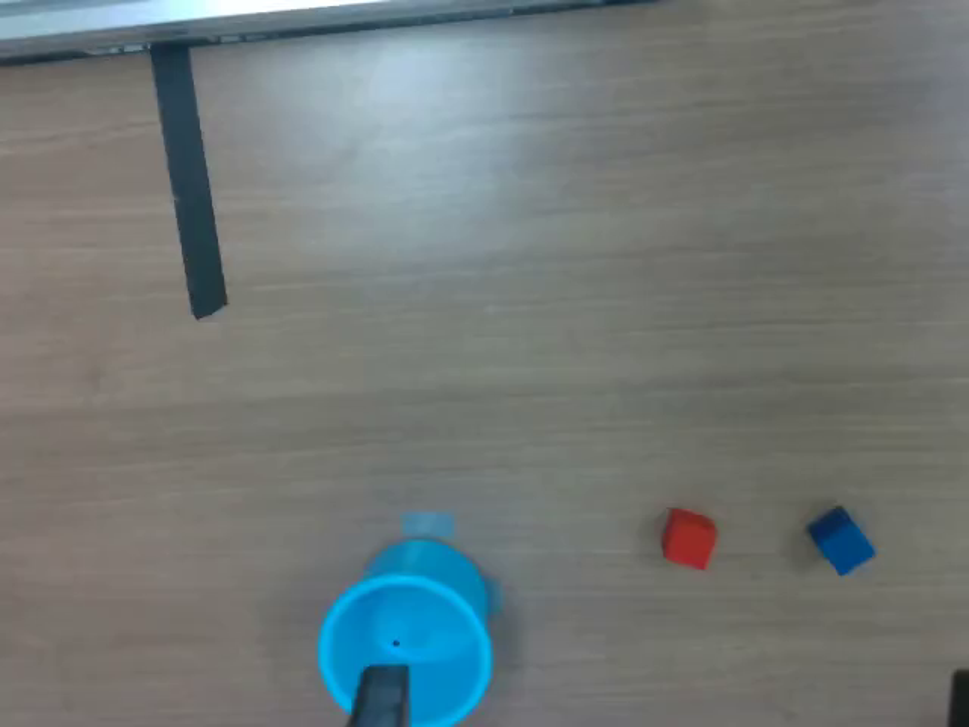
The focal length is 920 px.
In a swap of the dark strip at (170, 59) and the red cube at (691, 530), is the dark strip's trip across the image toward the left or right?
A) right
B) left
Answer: A
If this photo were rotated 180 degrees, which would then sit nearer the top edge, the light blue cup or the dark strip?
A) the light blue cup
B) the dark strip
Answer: A
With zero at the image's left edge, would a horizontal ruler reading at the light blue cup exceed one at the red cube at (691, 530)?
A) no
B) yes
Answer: A
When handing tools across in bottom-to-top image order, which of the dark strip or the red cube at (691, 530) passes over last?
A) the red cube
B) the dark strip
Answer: B
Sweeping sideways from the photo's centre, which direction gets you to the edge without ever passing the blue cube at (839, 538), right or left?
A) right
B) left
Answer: B
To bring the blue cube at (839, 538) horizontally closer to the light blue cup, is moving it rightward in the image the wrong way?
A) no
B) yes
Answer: B
